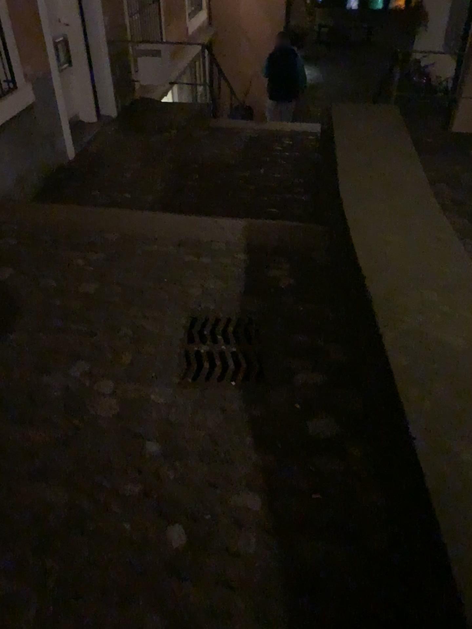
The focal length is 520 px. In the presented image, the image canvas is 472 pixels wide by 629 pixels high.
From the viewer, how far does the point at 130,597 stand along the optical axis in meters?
1.48

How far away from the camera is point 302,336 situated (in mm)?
2426

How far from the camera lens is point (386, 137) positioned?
335 centimetres

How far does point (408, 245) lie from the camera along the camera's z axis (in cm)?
236

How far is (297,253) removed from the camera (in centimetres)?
300

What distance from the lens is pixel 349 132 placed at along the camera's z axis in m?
3.52

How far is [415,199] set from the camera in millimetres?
2691

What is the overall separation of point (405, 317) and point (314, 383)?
1.53 feet

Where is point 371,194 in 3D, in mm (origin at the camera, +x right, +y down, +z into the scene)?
(715, -597, 2748)

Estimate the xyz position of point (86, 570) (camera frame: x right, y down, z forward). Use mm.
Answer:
(-441, 778, 1551)

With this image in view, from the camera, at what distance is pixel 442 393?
1.64 m

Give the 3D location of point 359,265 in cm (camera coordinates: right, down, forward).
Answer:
(55, -19, 232)

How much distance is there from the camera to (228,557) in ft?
5.10

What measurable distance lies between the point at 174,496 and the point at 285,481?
1.23ft
